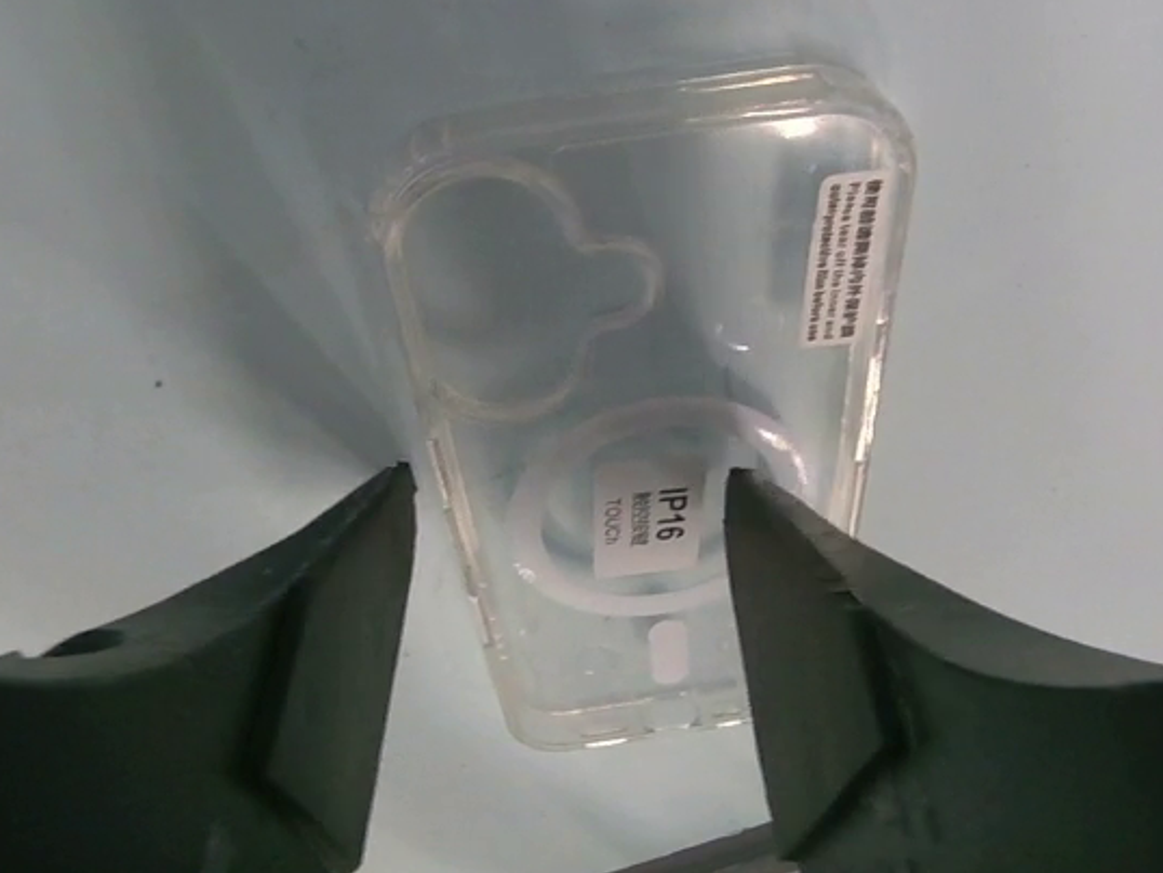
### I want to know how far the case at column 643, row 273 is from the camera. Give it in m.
0.131

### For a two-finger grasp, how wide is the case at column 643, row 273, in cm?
8.1

